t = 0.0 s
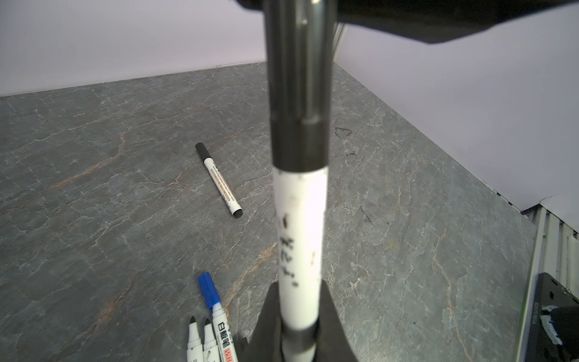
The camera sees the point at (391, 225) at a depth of 13.7 inches.
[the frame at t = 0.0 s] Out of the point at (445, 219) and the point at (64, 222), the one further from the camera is the point at (445, 219).
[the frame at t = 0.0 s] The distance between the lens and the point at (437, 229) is 14.5 inches.
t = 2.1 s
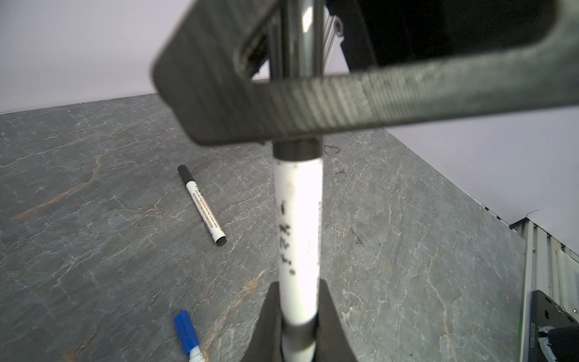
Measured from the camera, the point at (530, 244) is 17.5 inches away.
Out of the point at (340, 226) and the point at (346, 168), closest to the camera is the point at (340, 226).
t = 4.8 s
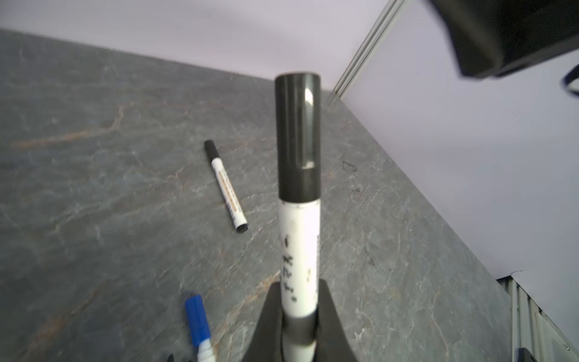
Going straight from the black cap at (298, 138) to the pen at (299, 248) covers 1.3 inches.
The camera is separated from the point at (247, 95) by 17.2 inches.
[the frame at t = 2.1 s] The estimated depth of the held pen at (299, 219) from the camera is 2.0 inches.
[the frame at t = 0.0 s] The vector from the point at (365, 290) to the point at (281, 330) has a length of 9.9 inches.
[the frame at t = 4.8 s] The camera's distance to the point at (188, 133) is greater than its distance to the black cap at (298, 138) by 9.5 inches.
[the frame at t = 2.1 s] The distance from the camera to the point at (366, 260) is 12.3 inches.
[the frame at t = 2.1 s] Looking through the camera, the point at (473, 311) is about 12.1 inches away.
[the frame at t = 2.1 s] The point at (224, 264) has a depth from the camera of 10.0 inches.
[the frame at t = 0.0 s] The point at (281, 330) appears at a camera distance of 2.5 inches.
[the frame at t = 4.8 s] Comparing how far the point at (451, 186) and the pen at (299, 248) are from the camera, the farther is the point at (451, 186).
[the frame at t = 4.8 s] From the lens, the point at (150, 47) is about 14.4 inches away.
